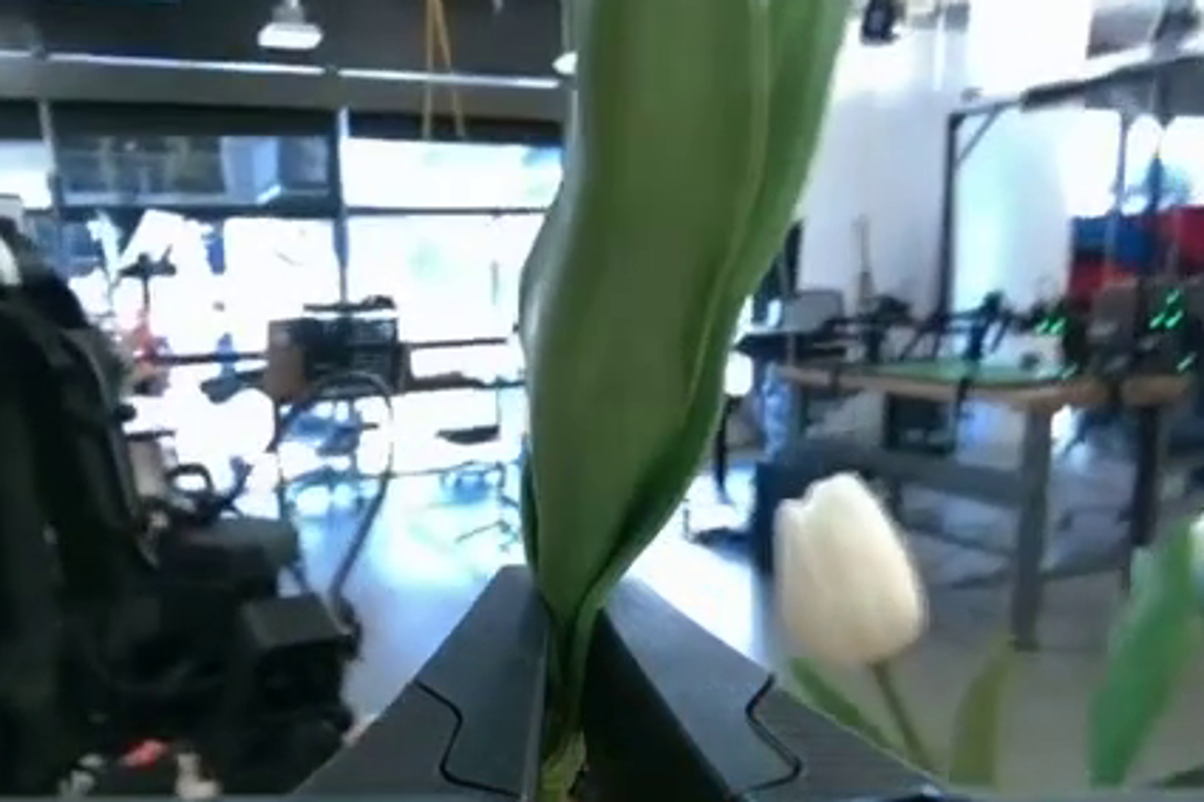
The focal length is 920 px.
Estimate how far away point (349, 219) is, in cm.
495.2
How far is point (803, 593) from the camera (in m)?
0.230
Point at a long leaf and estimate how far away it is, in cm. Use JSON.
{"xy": [1154, 636], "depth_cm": 27.7}
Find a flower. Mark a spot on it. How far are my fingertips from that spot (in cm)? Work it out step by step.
Where the fingertips would meet: at (579, 611), depth: about 10.9 cm
Flower: at (851, 590), depth: about 22.2 cm
Ahead = object depth - fingertip depth = 22.2 - 10.9 = 11.3 cm
Right of the fingertips: about 7.7 cm
Down from the fingertips: about 1.4 cm
Straight-line distance = sqrt(ahead^2 + right^2 + down^2) = sqrt(11.3^2 + 7.7^2 + 1.4^2) = 13.7 cm
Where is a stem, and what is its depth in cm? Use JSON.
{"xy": [882, 673], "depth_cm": 23.3}
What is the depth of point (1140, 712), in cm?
27.6
